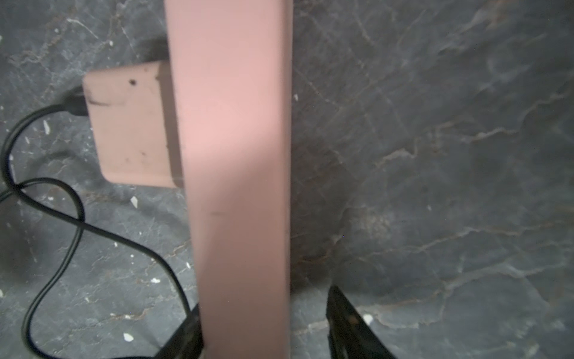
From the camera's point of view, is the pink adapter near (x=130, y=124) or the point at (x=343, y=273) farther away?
The point at (x=343, y=273).

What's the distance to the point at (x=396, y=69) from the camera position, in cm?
7.8 centimeters.

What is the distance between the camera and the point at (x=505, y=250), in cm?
8.7 centimeters.

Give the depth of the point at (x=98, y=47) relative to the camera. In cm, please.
9.9 centimeters.

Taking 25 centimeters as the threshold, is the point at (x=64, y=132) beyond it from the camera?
No.

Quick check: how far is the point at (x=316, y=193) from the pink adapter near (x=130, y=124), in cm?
8.0 centimeters.

